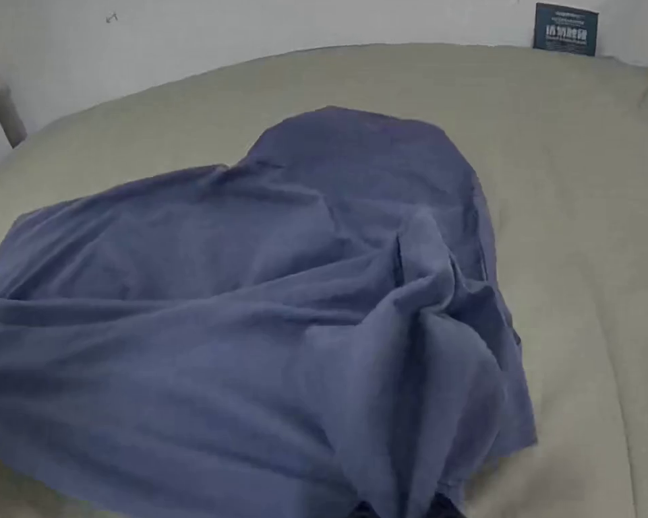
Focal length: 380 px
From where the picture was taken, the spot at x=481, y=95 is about 47.7 cm away.
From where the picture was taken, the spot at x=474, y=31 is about 85.9 cm away.
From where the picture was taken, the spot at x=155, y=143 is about 55.9 cm away.
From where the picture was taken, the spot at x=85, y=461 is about 18.5 cm away.
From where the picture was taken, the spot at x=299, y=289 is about 22.8 cm away.
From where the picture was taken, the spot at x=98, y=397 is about 21.7 cm away.
